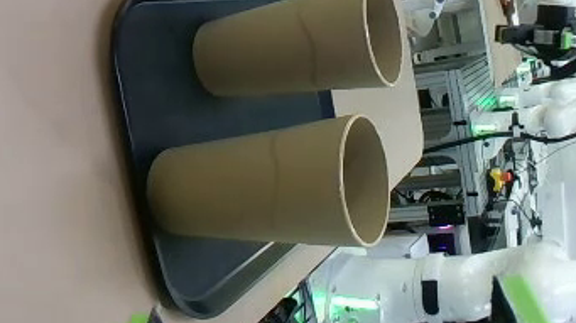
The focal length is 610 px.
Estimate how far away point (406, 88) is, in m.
1.099
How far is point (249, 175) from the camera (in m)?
0.382
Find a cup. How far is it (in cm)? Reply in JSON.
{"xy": [308, 183], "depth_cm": 36.2}
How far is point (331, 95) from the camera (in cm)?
78.9
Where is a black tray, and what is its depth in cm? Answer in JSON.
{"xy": [166, 110], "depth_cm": 45.7}
